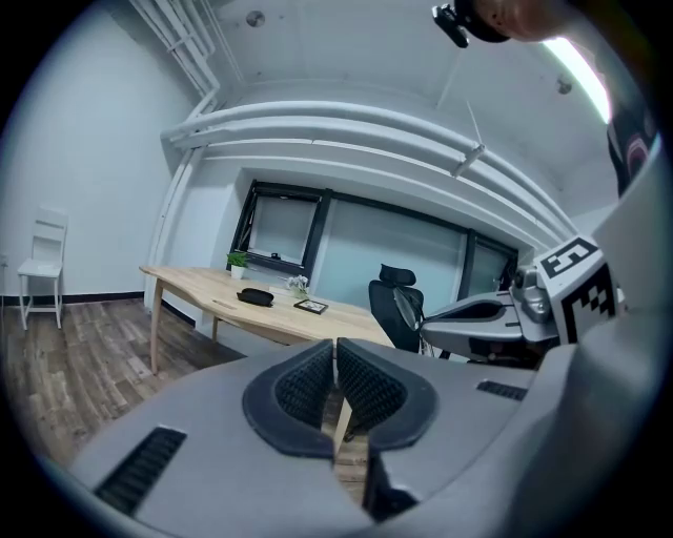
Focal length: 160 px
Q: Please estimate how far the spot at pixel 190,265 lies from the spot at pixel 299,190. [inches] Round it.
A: About 56in
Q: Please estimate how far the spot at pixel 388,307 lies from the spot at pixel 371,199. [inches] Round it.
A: About 44in
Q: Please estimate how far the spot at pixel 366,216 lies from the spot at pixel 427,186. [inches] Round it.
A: About 27in
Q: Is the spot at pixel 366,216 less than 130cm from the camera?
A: No
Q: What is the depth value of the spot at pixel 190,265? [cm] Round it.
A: About 134cm
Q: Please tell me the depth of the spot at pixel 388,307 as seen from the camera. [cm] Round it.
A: About 112cm
